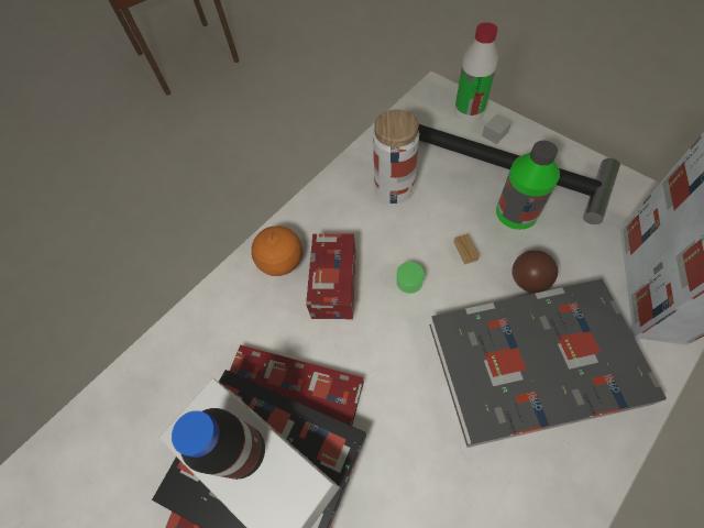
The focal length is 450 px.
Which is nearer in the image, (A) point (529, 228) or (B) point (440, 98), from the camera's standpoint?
(A) point (529, 228)

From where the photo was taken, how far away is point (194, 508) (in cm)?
46.9

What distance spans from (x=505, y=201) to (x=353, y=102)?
161.2 cm

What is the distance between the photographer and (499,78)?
2.106 metres

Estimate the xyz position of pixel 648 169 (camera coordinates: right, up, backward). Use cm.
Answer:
(119.1, 37.8, -180.4)

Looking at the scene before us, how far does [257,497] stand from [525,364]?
0.333 meters

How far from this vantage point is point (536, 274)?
0.571 meters

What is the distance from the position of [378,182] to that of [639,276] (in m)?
0.368

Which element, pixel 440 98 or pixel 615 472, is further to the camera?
pixel 440 98

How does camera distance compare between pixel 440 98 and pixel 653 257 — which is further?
pixel 440 98

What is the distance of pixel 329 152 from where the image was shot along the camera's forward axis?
1954mm

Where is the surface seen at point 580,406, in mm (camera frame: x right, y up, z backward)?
(259, -162, -510)

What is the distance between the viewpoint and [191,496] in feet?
1.556

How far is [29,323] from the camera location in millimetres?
1648

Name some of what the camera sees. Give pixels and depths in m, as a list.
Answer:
- ball (535, 271): 0.571 m
- bottle (476, 74): 0.687 m
- block (465, 249): 0.634 m
- hammer (504, 160): 0.699 m

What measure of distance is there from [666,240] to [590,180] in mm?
168

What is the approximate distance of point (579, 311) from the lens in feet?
1.850

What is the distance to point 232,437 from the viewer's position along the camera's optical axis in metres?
0.342
